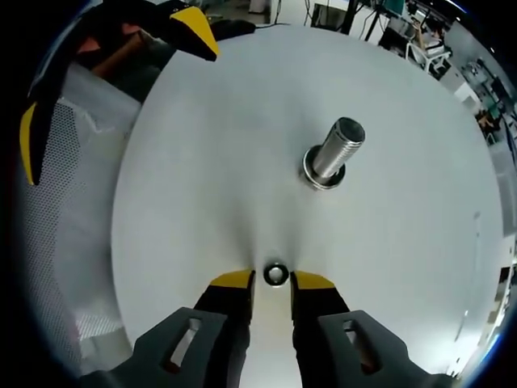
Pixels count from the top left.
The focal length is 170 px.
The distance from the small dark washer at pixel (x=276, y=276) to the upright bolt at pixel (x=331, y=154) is 94 mm.
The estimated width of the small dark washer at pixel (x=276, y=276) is 19 mm.
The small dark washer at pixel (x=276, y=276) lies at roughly 121 mm from the camera.
